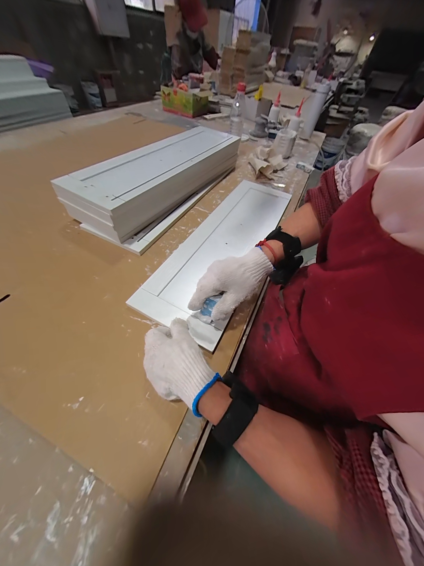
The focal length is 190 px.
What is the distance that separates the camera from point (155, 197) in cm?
45.4

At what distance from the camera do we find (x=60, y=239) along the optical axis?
0.442m

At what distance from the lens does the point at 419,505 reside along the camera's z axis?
12.1 cm

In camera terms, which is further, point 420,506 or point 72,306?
point 72,306

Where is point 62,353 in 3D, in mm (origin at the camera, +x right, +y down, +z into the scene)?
(-234, 111, 291)

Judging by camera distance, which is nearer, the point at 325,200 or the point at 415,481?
the point at 415,481

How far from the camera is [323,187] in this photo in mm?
297

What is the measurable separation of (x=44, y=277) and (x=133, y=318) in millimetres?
207

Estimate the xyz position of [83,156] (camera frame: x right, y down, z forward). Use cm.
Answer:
(-71.3, -70.3, 102.8)

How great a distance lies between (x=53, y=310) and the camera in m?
0.328

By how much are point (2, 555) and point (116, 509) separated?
0.105 meters

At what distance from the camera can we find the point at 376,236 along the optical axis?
144mm

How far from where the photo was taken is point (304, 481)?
16.1 cm

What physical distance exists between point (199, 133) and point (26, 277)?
2.291ft

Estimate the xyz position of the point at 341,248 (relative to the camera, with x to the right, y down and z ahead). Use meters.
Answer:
(0.124, -0.033, 0.177)

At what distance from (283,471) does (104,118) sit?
158.5cm

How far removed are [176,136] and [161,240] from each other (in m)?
0.427

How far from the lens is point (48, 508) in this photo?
7.95 inches

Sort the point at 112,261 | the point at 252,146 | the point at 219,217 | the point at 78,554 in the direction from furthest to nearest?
the point at 252,146, the point at 219,217, the point at 112,261, the point at 78,554

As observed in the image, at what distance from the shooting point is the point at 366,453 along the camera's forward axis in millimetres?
149

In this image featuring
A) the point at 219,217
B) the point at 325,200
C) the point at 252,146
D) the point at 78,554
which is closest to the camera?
the point at 78,554

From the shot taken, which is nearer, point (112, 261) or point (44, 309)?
point (44, 309)

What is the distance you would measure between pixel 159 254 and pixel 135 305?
146mm
